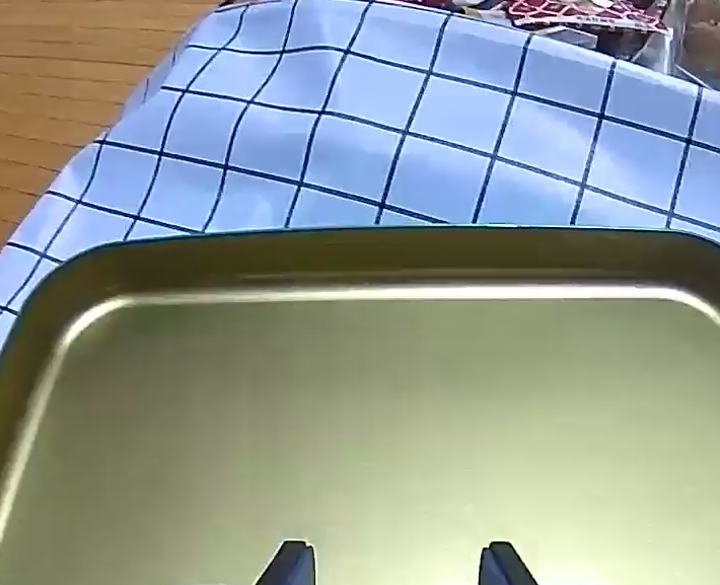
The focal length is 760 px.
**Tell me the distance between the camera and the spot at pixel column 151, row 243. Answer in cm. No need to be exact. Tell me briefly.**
Somewhere near 32 centimeters.

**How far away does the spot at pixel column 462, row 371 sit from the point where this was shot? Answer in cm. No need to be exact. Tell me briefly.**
Estimated at 29 centimeters.

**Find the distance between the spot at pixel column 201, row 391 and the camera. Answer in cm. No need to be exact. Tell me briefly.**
Roughly 30 centimeters.

